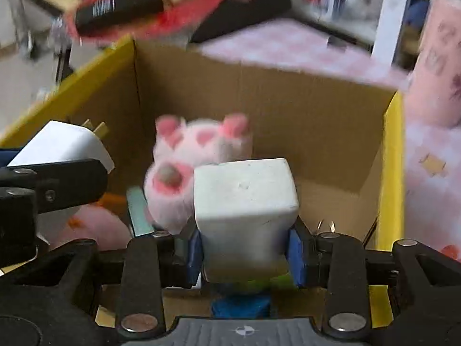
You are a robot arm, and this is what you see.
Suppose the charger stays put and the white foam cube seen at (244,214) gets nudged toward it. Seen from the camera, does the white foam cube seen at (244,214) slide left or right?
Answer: left
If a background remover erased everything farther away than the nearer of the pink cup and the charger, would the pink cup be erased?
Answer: yes
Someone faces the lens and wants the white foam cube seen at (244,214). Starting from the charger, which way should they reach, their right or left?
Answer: left
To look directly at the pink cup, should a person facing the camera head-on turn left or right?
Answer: left
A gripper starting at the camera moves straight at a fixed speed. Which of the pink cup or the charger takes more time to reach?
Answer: the pink cup
